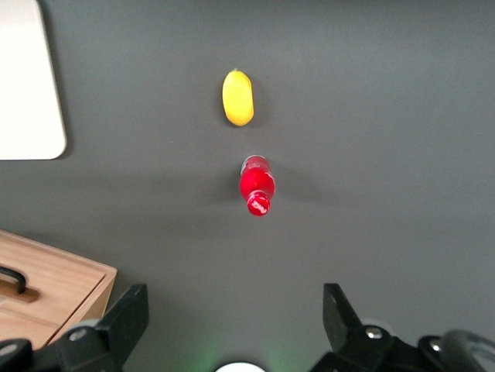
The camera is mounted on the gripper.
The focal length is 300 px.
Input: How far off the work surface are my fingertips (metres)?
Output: 0.380 m
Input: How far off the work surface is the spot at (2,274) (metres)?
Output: 0.117 m
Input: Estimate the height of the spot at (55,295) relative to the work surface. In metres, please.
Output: 0.102 m
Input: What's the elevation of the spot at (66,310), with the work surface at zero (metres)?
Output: 0.125 m
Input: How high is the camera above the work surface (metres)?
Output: 0.515 m
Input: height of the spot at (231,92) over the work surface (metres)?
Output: 0.047 m
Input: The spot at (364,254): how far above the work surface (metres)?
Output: 0.000 m
